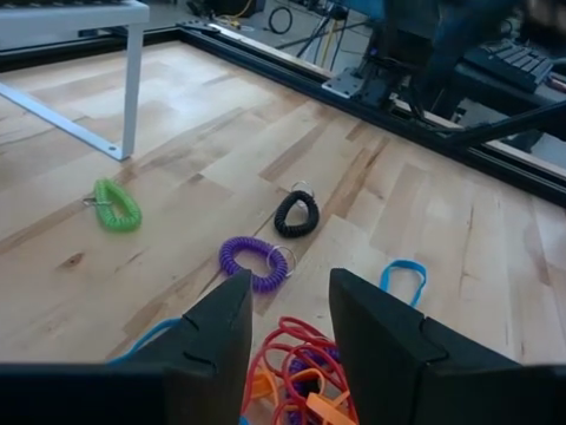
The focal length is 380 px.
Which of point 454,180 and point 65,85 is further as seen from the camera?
point 454,180

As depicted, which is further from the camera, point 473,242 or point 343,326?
point 473,242

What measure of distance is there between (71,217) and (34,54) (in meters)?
0.307

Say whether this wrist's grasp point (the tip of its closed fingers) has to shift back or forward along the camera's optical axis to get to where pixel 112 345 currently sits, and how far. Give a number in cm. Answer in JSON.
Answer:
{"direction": "forward", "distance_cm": 10.4}

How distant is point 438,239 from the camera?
40.3 cm

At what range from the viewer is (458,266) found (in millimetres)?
375

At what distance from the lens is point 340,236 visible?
1.177 feet

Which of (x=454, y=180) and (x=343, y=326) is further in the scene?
(x=454, y=180)

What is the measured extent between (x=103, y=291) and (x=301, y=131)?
34.8cm

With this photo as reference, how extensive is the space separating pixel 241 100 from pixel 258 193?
220mm

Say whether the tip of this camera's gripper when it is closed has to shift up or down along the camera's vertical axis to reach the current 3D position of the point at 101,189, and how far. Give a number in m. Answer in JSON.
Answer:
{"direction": "up", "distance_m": 0.039}

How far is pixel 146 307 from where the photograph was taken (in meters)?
0.240

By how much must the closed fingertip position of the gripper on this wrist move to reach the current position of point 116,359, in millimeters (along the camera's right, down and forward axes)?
(-95, 61, 94)

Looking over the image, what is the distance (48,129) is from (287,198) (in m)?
0.244

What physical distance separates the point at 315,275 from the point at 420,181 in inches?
10.05

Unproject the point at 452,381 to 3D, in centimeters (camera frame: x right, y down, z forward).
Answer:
(2.3, 2.3, 5.4)

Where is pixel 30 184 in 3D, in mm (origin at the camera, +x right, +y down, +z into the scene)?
(-204, -23, 294)

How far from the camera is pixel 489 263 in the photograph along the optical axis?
394 mm

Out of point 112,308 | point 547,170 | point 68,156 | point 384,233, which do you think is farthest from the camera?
point 547,170

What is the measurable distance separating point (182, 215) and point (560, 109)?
498mm

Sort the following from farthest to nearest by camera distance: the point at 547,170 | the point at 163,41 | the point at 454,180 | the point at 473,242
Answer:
1. the point at 163,41
2. the point at 547,170
3. the point at 454,180
4. the point at 473,242

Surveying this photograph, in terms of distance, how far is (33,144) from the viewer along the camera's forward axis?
33.5cm

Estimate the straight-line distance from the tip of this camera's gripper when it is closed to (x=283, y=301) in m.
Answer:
0.174

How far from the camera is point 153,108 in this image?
1.494 ft

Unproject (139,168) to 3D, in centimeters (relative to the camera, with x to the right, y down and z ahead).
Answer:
(-13.6, -4.2, 35.4)

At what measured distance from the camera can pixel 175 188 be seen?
34.5cm

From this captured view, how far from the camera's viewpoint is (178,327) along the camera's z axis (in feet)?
0.223
